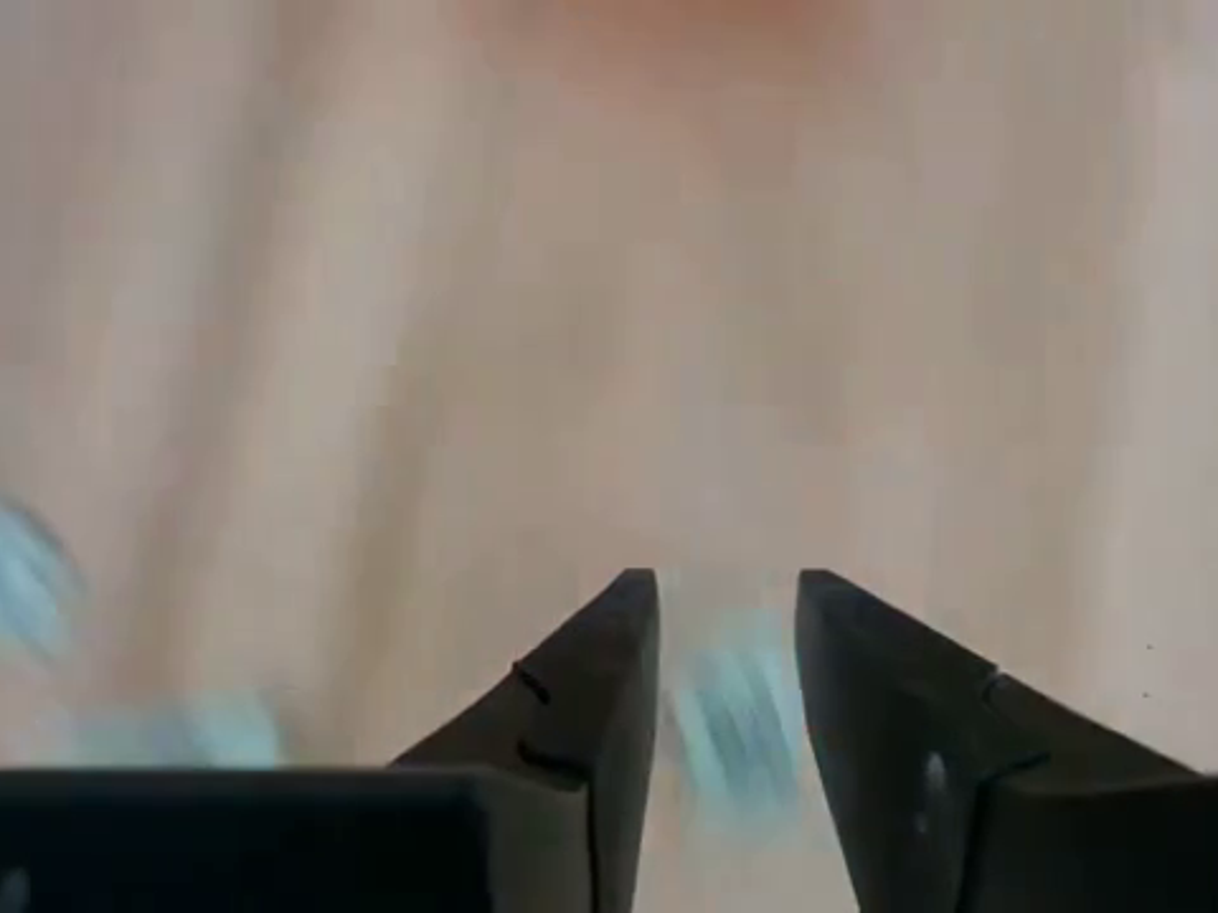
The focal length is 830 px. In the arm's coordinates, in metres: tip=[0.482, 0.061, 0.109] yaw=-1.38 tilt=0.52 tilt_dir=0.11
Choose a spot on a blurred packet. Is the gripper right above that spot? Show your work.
Blurred packet: at (732, 724)
Going straight down, the gripper lands at: (669, 604)
Gap right in the picture ≈ 0.016 m
Gap up in the picture ≈ -0.030 m
Picture right, in the arm's axes = (cos(yaw), sin(yaw)) = (cos(-1.38), sin(-1.38)) = (0.190, -0.982)
Picture up, in the arm's axes = (-sin(yaw), cos(yaw)) = (0.982, 0.190)
Move = gap right × picture right + gap up × picture up = 0.016 × (0.190, -0.982) + (-0.030) × (0.982, 0.190) = (-0.026, -0.021) m
Target = tip + move = (0.482, 0.061) + (-0.026, -0.021) = (0.456, 0.040) m
Length of the move = √((-0.026)² + (-0.021)²) = 0.033 m
Lined up (within 0.02 m)? 0.033 ≥ 0.02, so no
